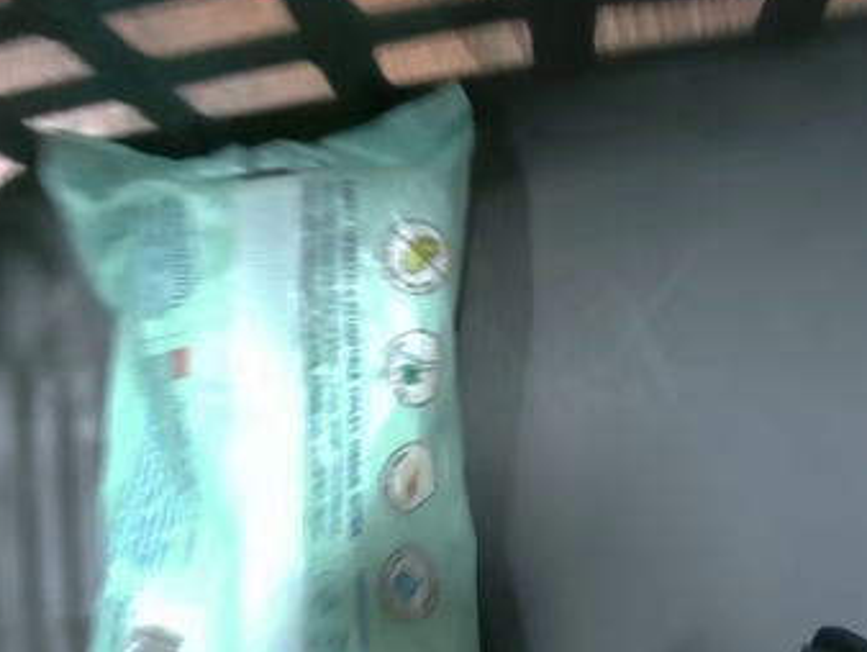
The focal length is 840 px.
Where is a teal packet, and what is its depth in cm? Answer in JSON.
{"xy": [270, 252], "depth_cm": 14.1}
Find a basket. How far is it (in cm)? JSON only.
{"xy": [588, 1], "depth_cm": 12.7}
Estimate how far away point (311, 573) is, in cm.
13.9
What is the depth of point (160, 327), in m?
0.15
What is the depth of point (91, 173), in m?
0.16
